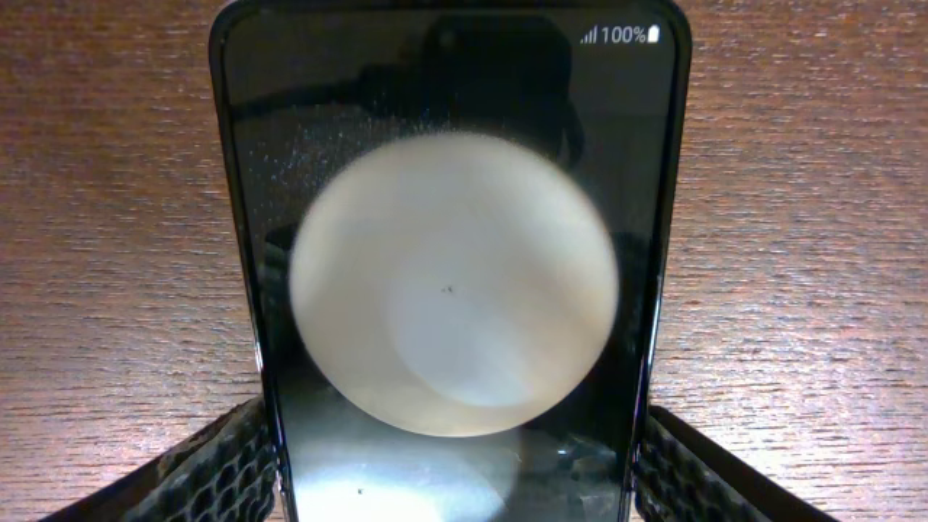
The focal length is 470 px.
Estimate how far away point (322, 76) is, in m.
0.066
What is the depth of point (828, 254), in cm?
8.6
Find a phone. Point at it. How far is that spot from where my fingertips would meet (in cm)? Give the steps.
Where the fingertips would meet: at (460, 428), depth ≈ 9.5 cm
Phone: at (553, 74), depth ≈ 6.6 cm
Ahead = object depth - fingertip depth = 6.6 - 9.5 = -2.9 cm
Right of the fingertips ≈ 1.3 cm
Down from the fingertips ≈ -6.0 cm
Total distance = √(ahead² + right² + down²) = √((-2.9)² + 1.3² + (-6.0)²) = 6.8 cm
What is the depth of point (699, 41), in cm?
7.6
